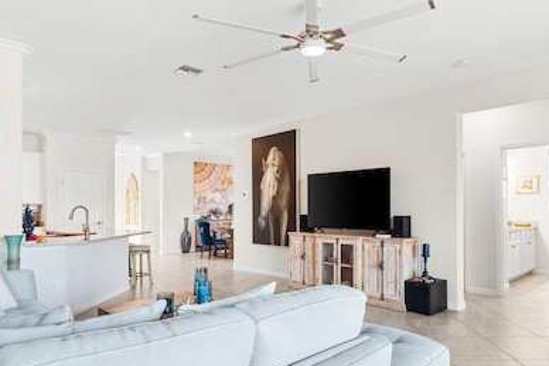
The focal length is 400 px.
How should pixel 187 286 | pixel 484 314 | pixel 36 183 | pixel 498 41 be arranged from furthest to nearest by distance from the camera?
pixel 36 183 → pixel 187 286 → pixel 484 314 → pixel 498 41

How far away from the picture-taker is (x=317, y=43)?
2758 millimetres

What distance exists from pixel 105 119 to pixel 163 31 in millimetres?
3731

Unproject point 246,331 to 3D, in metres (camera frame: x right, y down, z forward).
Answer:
(-0.08, 0.45, 1.18)

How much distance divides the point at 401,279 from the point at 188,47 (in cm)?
335

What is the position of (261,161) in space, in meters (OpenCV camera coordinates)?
(-0.21, -0.36, 7.25)

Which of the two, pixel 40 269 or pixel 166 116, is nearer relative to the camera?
pixel 40 269

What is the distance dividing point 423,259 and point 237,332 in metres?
4.02

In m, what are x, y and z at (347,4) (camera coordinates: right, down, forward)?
(0.54, -1.27, 2.93)

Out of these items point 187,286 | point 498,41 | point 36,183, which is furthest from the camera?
point 36,183

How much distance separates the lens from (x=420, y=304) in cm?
426

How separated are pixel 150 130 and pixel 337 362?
7042mm

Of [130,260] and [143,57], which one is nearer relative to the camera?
[143,57]

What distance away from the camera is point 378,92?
5174mm

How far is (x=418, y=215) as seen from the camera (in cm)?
484

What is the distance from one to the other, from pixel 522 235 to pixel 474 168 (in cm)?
174

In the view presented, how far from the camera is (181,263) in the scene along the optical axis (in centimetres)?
884

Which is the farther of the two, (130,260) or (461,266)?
(130,260)

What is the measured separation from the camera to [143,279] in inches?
274

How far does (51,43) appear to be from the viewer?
3.81 metres

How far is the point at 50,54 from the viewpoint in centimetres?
407

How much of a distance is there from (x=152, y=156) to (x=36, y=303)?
855cm

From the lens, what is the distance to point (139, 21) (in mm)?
3334
